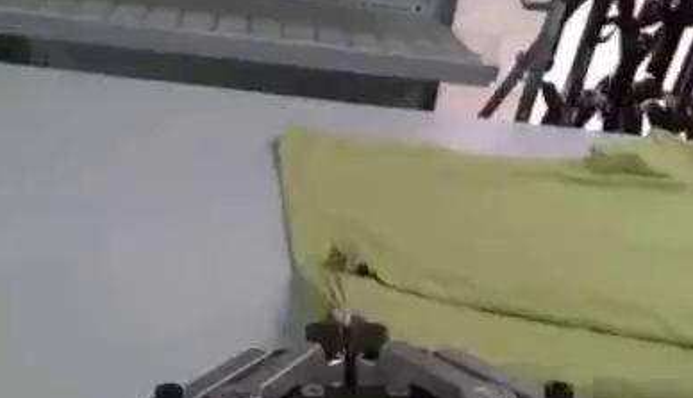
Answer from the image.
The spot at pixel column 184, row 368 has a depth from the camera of 232 mm.
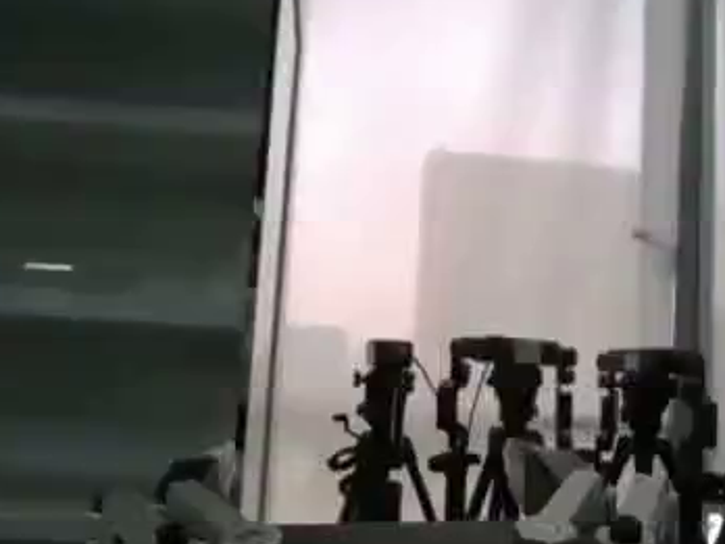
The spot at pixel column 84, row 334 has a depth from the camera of 1488 mm.
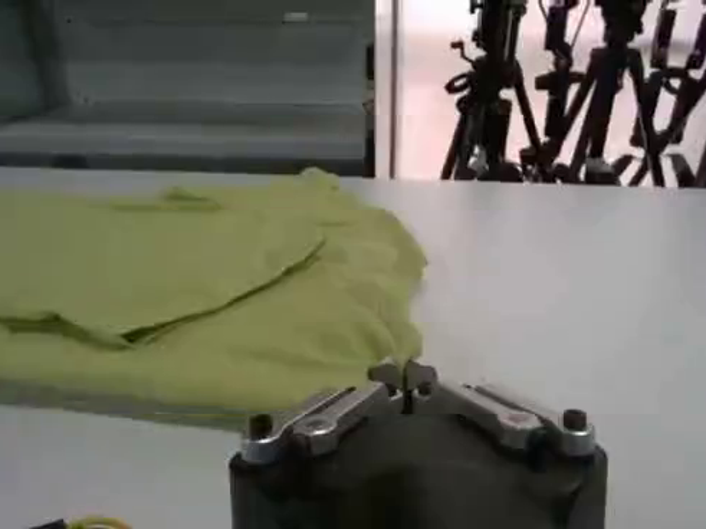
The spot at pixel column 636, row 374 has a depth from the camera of 236 mm.
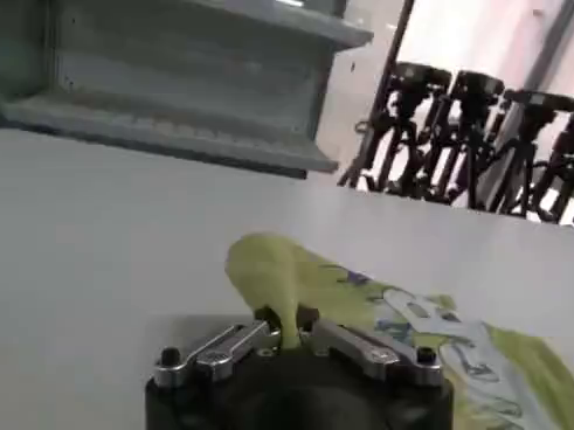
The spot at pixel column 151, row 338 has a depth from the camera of 247 mm.
